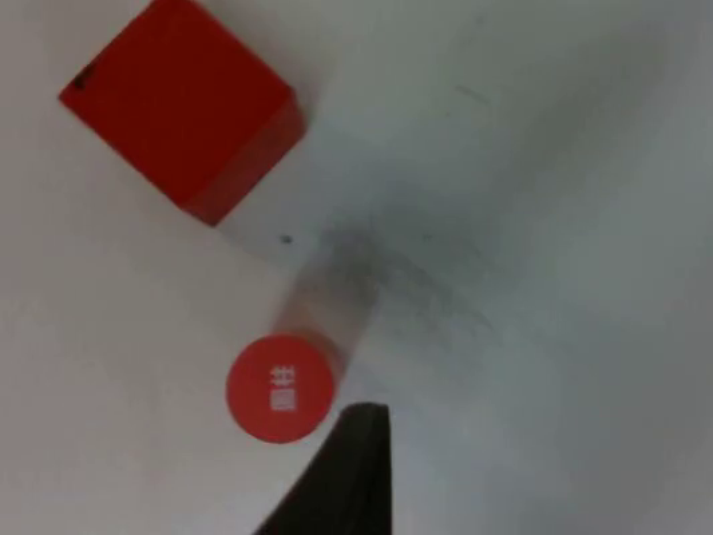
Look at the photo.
Do you know how wide the red block @ 177,94 is, in centimetres? Tell me briefly.
A gripper closing on the red block @ 177,94 needs an opening of about 6.2 cm.
What depth does the camera see the red block @ 177,94 at, in centimetres? Tell me briefly.
The range from the camera to the red block @ 177,94 is 22.8 cm.
